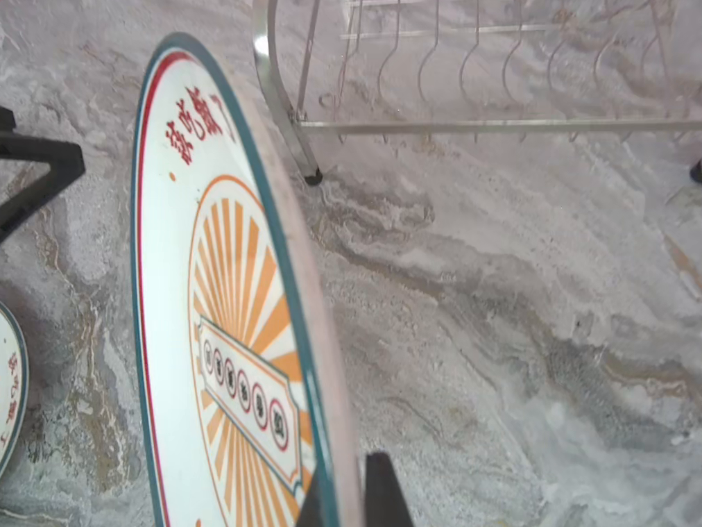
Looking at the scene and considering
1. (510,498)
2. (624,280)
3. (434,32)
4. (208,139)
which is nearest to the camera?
(208,139)

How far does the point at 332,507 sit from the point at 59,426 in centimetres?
39.6

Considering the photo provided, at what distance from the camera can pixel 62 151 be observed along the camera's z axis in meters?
0.21

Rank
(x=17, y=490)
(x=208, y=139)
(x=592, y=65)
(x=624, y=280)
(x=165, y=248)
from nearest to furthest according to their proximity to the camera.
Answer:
(x=208, y=139) → (x=165, y=248) → (x=624, y=280) → (x=17, y=490) → (x=592, y=65)

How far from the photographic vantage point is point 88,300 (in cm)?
41.3

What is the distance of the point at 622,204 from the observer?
1.188ft

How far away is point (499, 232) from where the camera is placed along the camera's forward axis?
0.37 meters

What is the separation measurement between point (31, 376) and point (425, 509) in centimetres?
33.0

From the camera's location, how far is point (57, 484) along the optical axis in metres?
0.37

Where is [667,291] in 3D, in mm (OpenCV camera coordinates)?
(226, 17, 338)

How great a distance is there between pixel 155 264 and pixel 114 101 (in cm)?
34.8

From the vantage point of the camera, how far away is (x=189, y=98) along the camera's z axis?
151mm

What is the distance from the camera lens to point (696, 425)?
31.1 cm

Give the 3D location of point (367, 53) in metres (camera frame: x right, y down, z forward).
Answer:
(0.017, -0.196, 0.448)

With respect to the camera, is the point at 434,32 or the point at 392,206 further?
the point at 434,32

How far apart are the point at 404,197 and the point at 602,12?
25.4 centimetres

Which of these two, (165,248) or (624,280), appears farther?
(624,280)

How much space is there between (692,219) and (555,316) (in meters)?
0.13

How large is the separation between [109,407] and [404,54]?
15.25 inches

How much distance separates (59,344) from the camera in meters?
0.41

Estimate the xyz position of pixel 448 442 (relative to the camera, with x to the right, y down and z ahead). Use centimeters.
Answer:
(6.7, 11.2, 33.2)

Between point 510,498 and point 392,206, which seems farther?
point 392,206

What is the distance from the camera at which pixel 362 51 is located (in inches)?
17.78
